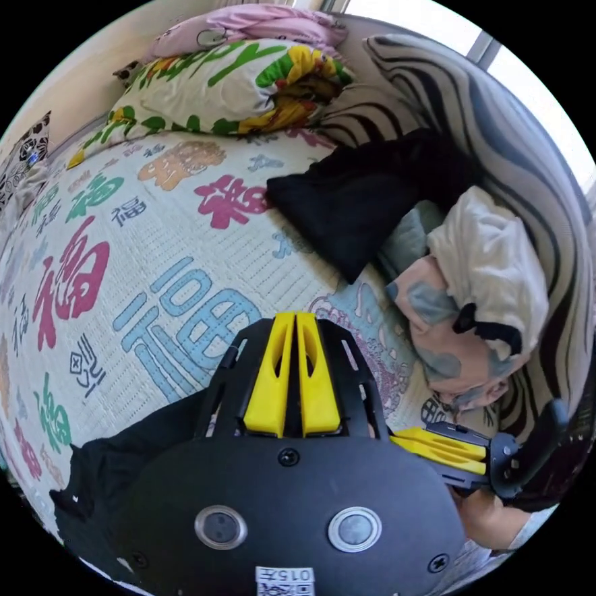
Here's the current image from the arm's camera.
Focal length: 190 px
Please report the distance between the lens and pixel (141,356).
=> Close to 15.9 cm.
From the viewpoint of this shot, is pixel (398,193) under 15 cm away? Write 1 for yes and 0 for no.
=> 0
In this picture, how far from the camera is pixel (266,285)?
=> Pixel (266,285) sits about 22.8 cm away.
